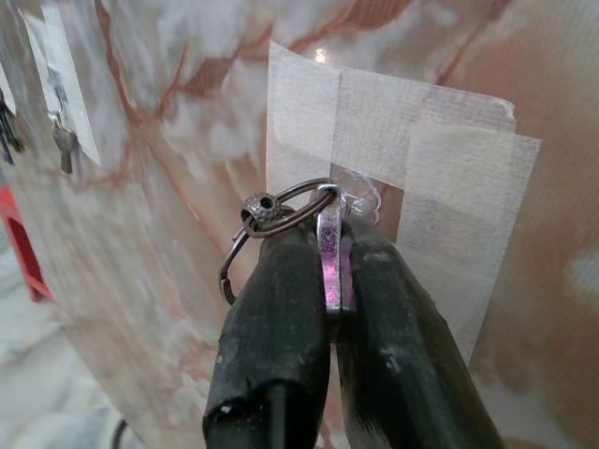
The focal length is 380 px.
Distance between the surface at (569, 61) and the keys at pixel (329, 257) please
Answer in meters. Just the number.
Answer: 0.071
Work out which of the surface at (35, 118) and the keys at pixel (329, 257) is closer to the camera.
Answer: keys at pixel (329, 257)
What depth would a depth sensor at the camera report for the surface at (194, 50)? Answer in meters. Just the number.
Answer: 0.175
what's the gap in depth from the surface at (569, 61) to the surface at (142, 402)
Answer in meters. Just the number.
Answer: 0.469
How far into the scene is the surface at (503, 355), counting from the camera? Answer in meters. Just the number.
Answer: 0.123
